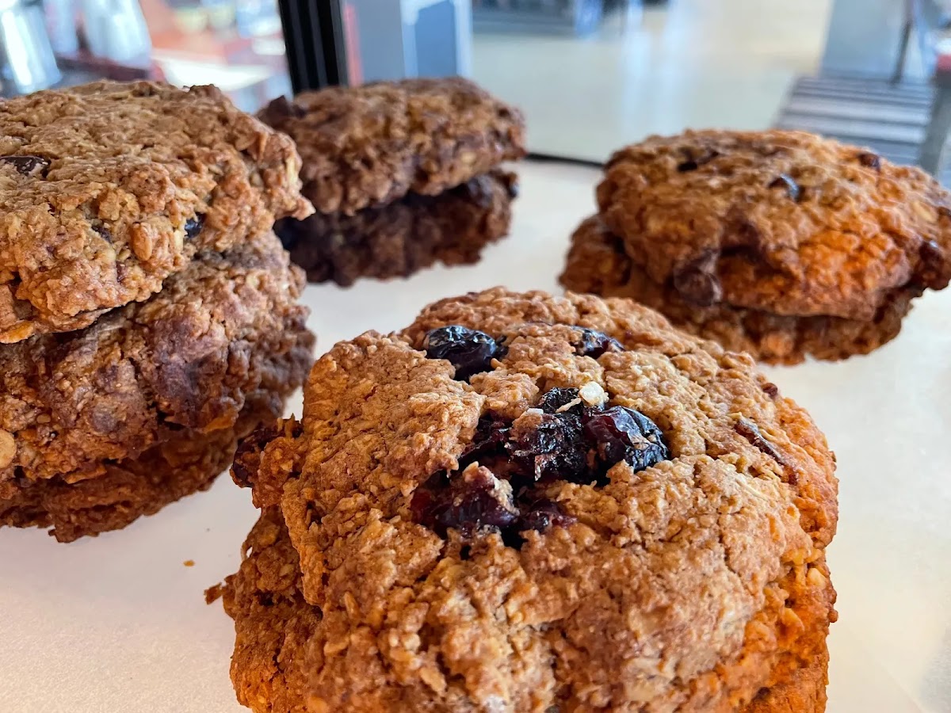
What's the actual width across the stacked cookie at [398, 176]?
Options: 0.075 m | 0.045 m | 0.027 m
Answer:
0.075 m
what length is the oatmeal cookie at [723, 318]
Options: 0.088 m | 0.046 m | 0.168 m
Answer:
0.088 m
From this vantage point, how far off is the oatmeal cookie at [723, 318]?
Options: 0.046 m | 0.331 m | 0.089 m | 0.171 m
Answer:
0.331 m
